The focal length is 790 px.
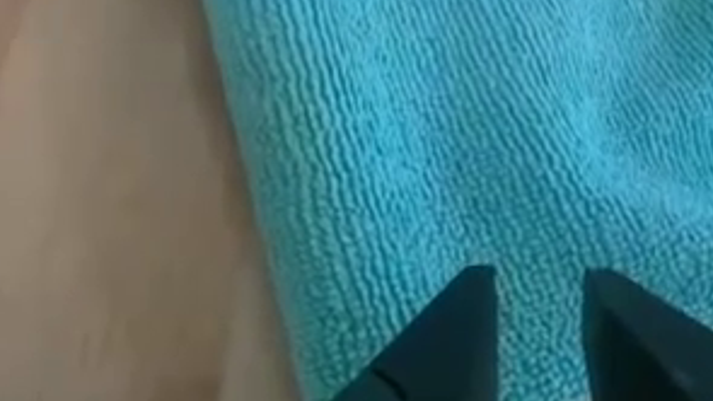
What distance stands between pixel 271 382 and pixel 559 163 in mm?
64

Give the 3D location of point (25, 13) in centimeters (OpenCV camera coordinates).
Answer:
(-5.6, -3.2, 14.4)

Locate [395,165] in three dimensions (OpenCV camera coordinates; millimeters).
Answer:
(7, -6, 137)

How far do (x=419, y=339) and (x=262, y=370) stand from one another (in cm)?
5.2

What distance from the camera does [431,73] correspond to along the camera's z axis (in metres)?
0.15

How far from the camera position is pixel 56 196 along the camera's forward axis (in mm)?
132

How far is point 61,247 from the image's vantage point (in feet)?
0.42

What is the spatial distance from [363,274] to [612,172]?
0.177 ft

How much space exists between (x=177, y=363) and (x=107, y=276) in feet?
0.06

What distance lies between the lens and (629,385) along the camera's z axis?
3.26 inches

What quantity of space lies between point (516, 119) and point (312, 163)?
0.04 meters

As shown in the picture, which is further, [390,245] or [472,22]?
[472,22]

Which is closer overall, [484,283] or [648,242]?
[484,283]

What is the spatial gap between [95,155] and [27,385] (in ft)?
0.12

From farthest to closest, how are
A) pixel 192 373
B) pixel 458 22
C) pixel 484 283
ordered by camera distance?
pixel 458 22 > pixel 192 373 > pixel 484 283

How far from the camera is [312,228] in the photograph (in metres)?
0.13

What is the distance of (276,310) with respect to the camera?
0.439 feet

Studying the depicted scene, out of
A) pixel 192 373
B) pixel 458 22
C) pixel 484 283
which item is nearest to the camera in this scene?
pixel 484 283

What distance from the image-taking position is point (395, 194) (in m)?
0.13

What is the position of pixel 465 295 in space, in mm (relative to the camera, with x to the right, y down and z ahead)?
(13, 12, 95)

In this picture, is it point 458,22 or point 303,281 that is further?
point 458,22

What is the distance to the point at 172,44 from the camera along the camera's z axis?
0.15 metres

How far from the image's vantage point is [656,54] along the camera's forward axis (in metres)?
0.17
